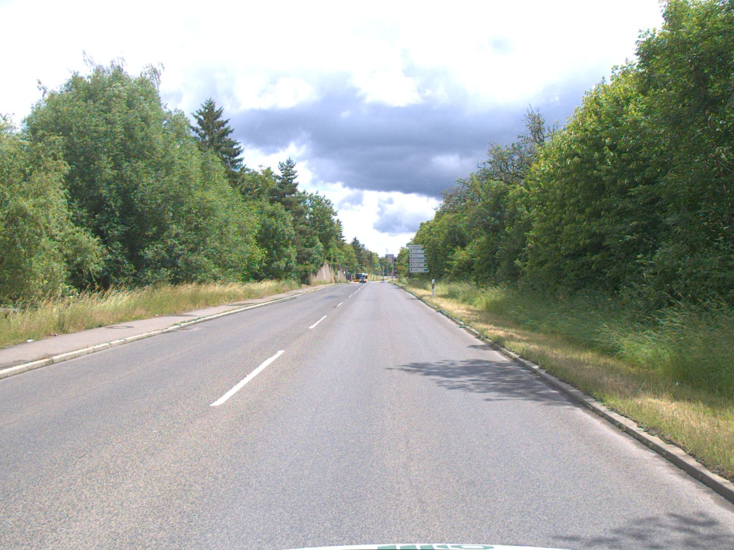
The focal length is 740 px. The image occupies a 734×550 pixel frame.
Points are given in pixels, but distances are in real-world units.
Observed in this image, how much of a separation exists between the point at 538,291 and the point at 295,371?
18.1 meters

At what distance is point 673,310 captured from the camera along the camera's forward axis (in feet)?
44.6

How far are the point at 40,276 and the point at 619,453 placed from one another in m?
19.2

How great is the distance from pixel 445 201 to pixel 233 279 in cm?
3624

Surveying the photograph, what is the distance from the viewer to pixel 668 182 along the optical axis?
54.1ft

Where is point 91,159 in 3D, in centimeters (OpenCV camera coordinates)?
(-1321, -529, 3612)

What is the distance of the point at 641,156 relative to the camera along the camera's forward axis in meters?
19.4

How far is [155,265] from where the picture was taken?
1506 inches

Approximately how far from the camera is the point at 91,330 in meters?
21.2

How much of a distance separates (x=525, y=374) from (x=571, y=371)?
1160 mm

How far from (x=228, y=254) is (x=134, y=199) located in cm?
758

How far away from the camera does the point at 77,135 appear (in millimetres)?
36128

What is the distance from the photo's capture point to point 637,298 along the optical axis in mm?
17285

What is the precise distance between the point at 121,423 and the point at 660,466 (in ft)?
17.6

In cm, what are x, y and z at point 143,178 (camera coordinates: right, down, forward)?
(-1081, -444, 3636)

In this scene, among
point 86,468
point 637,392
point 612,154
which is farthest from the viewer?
point 612,154

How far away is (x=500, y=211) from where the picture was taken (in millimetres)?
45028

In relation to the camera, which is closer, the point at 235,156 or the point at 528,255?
the point at 528,255

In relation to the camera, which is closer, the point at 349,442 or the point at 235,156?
the point at 349,442

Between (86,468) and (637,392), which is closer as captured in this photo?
(86,468)

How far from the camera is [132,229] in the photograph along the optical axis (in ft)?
122

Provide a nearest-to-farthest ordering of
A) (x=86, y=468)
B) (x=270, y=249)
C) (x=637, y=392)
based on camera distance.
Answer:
(x=86, y=468), (x=637, y=392), (x=270, y=249)

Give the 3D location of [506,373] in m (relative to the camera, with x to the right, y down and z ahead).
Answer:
(2.15, 1.45, 11.37)
